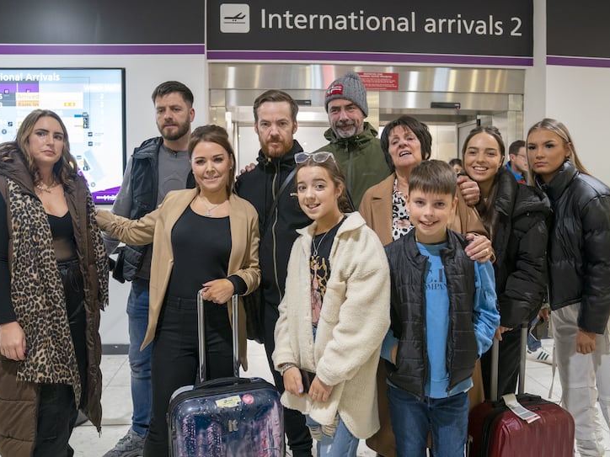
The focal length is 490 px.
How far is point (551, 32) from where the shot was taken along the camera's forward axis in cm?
487

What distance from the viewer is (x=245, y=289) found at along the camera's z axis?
196cm

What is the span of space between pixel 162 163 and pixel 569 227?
2.00 m

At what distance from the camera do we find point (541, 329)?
265 cm

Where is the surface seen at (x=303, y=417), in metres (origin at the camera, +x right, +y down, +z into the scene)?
(-0.01, 0.85, 2.20)

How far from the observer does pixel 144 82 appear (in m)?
4.46

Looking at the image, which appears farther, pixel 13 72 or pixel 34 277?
pixel 13 72

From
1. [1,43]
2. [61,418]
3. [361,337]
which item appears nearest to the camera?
[361,337]

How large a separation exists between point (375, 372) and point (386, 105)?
368 cm

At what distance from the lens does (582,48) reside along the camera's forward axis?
194 inches

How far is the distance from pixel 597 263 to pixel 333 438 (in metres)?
1.34

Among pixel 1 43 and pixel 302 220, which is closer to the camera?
pixel 302 220

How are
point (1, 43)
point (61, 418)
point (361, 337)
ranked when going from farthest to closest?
point (1, 43) → point (61, 418) → point (361, 337)

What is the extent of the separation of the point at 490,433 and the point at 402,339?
0.50 m

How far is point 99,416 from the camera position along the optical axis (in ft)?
7.05

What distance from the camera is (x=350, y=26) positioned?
475 cm

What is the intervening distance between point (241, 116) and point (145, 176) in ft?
8.59

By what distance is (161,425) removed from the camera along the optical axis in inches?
80.2

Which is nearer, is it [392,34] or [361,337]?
[361,337]

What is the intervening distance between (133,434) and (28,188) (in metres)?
1.53

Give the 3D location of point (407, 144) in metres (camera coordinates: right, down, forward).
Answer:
(0.44, -0.36, 2.09)

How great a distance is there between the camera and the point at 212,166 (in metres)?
2.00

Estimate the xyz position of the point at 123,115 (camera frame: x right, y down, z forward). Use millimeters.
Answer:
(-1657, -1030, 4437)
